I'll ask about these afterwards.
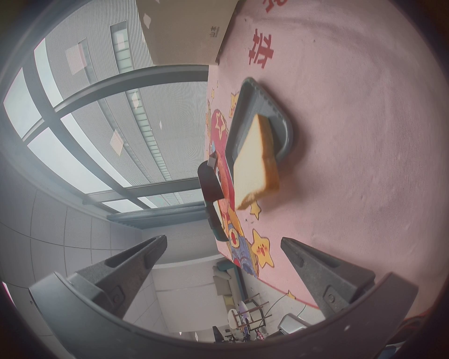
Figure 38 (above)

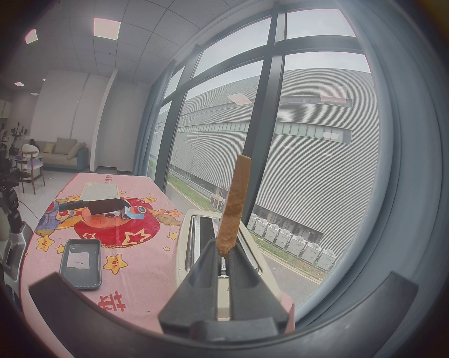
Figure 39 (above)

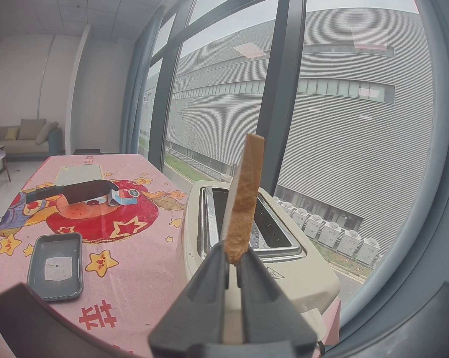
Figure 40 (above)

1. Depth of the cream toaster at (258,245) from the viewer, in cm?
roughly 12.9cm
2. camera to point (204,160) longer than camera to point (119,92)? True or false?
false
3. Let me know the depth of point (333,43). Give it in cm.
roughly 39.4cm
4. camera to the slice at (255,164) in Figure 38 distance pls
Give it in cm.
roughly 10.9cm
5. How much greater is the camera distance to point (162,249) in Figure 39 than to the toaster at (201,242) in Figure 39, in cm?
roughly 12.9cm
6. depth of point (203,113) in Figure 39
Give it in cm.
roughly 117.5cm
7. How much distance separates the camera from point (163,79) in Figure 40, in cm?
roughly 147.8cm
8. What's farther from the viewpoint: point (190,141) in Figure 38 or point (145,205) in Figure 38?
point (145,205) in Figure 38
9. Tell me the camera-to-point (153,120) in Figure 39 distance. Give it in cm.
roughly 194.2cm
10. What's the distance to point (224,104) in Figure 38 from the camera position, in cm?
roughly 24.6cm
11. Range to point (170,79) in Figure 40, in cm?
roughly 152.0cm
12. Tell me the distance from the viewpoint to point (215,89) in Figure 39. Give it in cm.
roughly 105.8cm
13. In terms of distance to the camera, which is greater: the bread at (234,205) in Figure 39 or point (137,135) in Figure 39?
point (137,135) in Figure 39
